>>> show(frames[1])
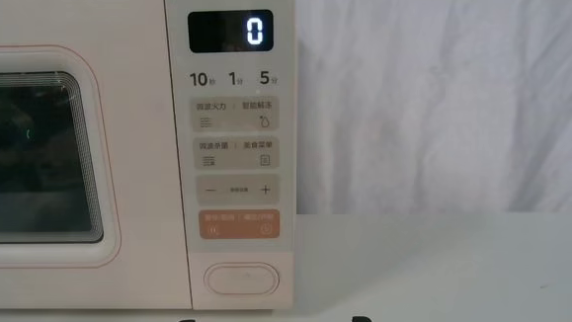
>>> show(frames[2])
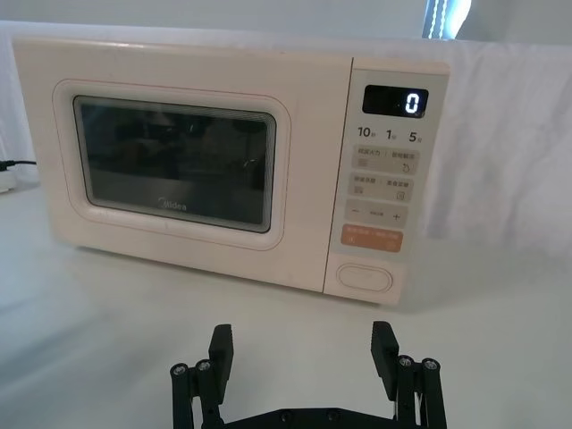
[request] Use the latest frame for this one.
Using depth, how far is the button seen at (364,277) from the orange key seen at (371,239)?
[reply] 4.5 cm
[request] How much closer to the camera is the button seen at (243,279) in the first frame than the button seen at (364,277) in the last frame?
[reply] 6.5 cm
